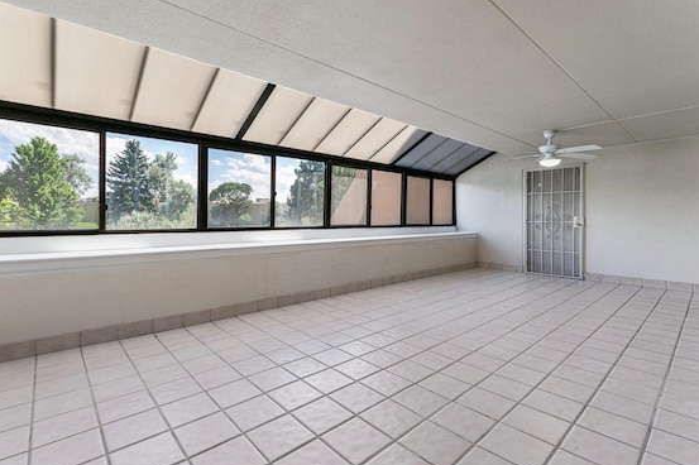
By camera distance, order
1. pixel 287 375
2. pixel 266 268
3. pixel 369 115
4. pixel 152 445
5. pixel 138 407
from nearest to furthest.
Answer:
pixel 152 445, pixel 138 407, pixel 287 375, pixel 266 268, pixel 369 115

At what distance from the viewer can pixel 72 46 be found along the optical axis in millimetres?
2968

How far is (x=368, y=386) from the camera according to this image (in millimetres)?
2575

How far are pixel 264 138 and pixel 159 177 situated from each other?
1560mm

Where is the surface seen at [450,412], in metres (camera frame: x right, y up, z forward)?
(0.66, -1.19, 2.25)

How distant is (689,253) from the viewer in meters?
5.80

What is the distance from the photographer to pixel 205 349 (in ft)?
10.5

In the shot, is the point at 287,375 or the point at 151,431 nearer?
the point at 151,431

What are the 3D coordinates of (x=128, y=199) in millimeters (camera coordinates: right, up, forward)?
(-2632, 401, 3891)

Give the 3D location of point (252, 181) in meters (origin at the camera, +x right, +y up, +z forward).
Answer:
(-1.49, 0.78, 5.03)

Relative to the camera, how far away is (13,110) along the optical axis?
318cm

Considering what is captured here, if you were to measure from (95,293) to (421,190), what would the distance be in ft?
21.7

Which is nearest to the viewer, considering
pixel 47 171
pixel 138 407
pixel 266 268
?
pixel 138 407

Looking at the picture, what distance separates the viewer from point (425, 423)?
2123 millimetres

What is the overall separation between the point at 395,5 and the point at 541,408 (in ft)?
9.46

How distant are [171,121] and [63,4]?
1.94 m

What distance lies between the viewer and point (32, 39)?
111 inches

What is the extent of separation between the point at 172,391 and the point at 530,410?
2510mm

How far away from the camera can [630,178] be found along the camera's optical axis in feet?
20.7

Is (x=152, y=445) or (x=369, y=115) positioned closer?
(x=152, y=445)

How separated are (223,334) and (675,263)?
7416 millimetres

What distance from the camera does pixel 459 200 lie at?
8.89 meters

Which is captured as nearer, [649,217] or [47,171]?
[47,171]
